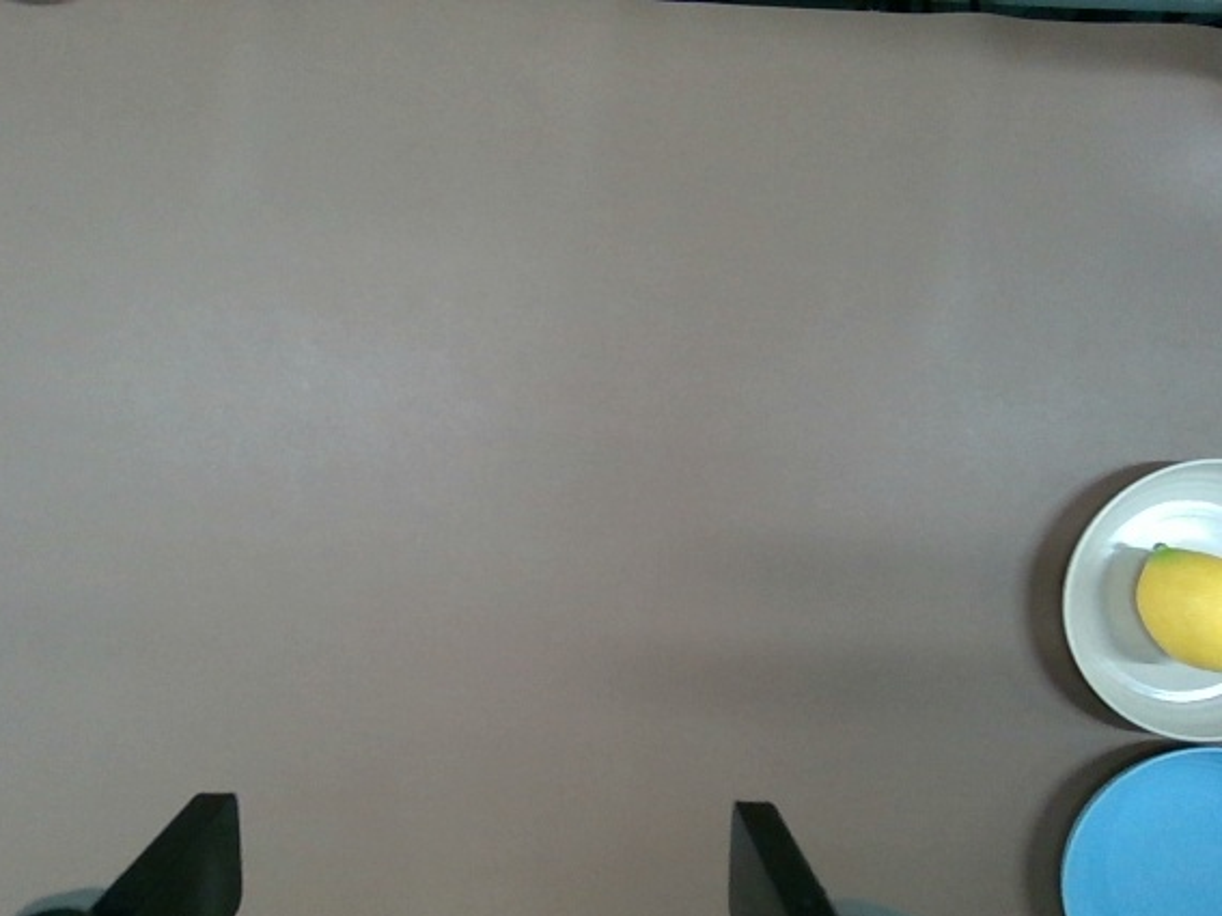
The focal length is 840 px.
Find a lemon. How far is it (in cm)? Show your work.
Position in the image: (1184, 608)
Endpoints: (1177, 548), (1177, 660)
Size in the image = 660 - 548 = 112 px
Physical size ≈ 7.5 cm
Distance from the camera = focal length · physical size / size in the image = 840 · 7.5 / 112 = 56.2 cm
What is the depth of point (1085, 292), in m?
0.592
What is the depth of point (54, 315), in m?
0.614
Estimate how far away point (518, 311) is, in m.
0.604
